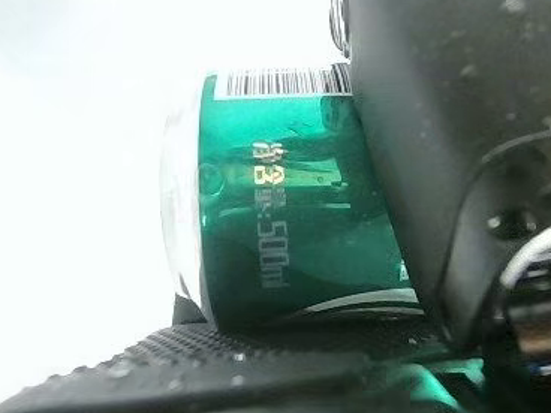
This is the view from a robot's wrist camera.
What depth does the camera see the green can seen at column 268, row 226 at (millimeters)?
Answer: About 69 mm.
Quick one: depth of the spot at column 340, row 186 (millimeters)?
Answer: About 68 mm.
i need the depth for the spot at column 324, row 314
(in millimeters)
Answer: About 72 mm.
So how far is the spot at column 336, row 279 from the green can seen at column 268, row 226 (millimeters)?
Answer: About 13 mm.
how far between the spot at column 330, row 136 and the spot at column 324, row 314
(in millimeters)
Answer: About 27 mm.
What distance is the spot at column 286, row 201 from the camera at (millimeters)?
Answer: About 68 mm.
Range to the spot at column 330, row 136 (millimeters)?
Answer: About 69 mm.
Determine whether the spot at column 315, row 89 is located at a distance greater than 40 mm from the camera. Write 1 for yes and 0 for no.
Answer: 1
